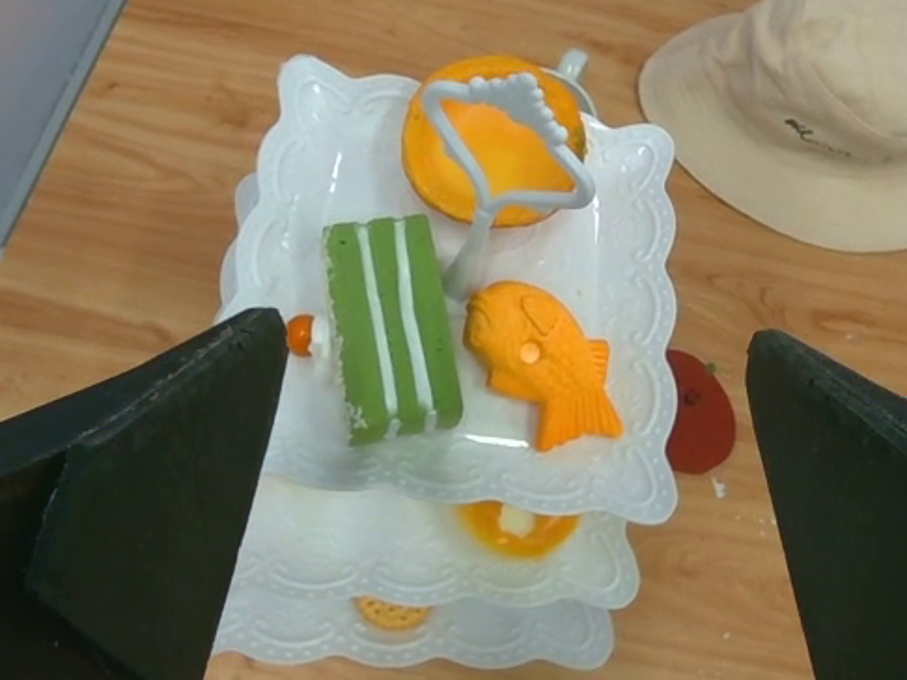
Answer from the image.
If someone named the wrong side of the orange fish pastry @ <544, 361> for the green layered cake @ <390, 325> from the camera's view, which side would a correction say: right or left?

Left.

If this photo were flipped vertically, which side of the green layered cake @ <390, 325> would the orange fish pastry @ <544, 361> appear on, left or right?

Right.

